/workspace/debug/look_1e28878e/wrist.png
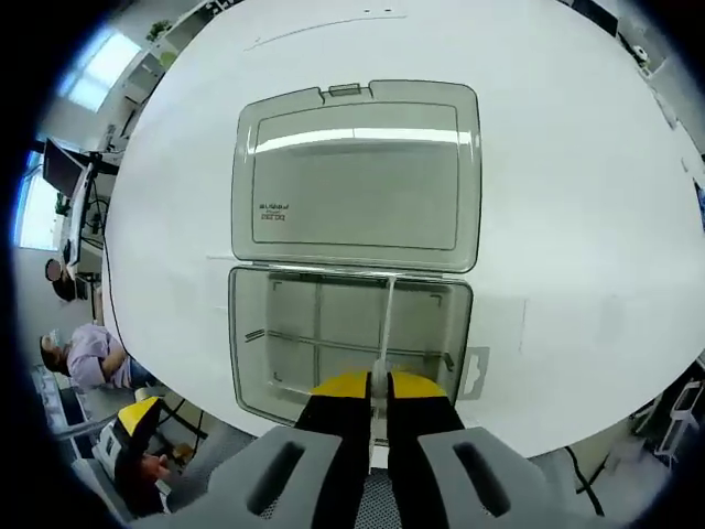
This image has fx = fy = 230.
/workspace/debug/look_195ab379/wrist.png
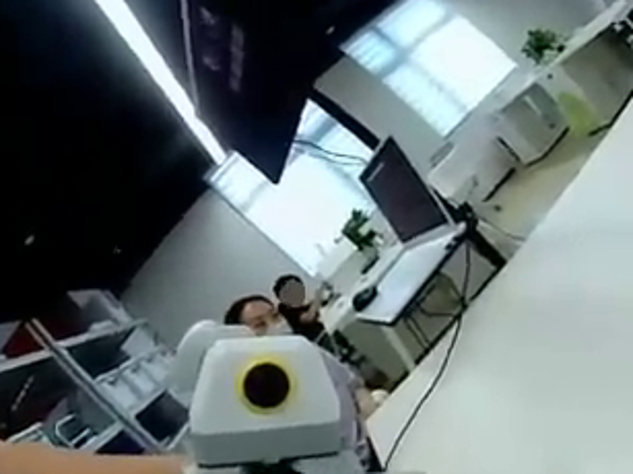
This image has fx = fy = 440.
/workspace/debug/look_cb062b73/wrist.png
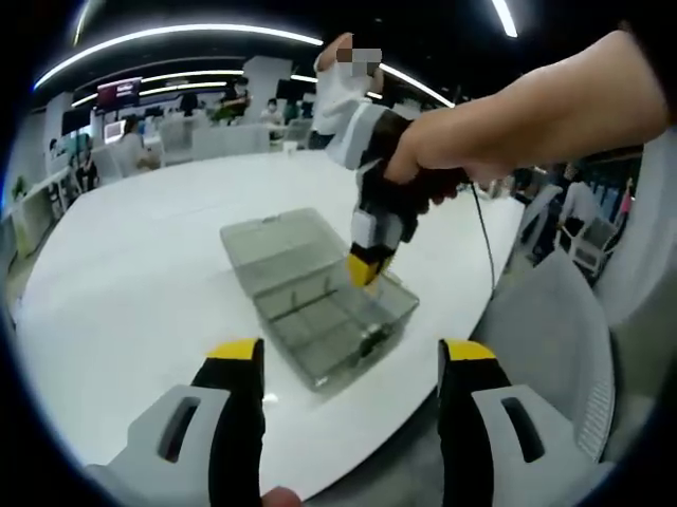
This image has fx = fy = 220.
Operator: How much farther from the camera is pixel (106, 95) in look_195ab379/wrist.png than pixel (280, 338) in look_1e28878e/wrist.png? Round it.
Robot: 2.51 meters
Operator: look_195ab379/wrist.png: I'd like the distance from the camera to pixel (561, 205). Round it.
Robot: ~0.82 meters
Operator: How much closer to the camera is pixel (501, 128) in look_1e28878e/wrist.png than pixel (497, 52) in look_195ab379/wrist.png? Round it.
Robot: 4.21 meters
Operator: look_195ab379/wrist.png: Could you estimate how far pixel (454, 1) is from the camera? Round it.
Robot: ~4.45 meters
